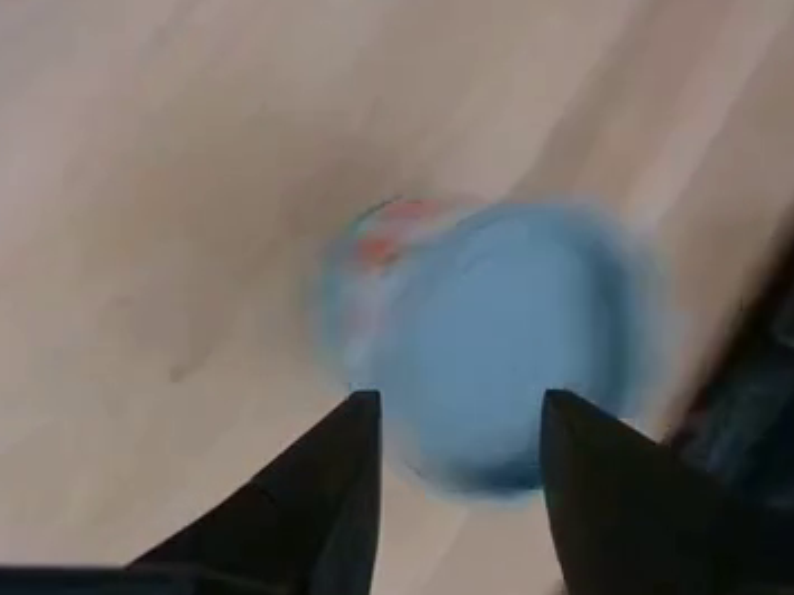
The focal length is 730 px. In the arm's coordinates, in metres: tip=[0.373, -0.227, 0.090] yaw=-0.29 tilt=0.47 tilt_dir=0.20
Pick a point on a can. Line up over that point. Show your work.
Can: pixel (486, 296)
Spot straight below the gripper: (291, 321)
Offset right in the image ~ 0.027 m
Offset up in the image ~ 0.012 m
Image right, in the arm's axes = (cos(yaw), sin(yaw)) = (cos(-0.29), sin(-0.29)) = (0.958, -0.286)
Image up, in the arm's axes = (-sin(yaw), cos(yaw)) = (0.286, 0.958)
Move = offset right * image right + offset up * image up = 0.027 * (0.958, -0.286) + 0.012 * (0.286, 0.958) = (0.029, 0.004) m
Goal = tip + move = (0.373, -0.227) + (0.029, 0.004) = (0.402, -0.223) m
Distance to move = sqrt(0.029**2 + 0.004**2) = 0.029 m
Lined up before the move (within 0.02 m)? 0.029 >= 0.02, so no
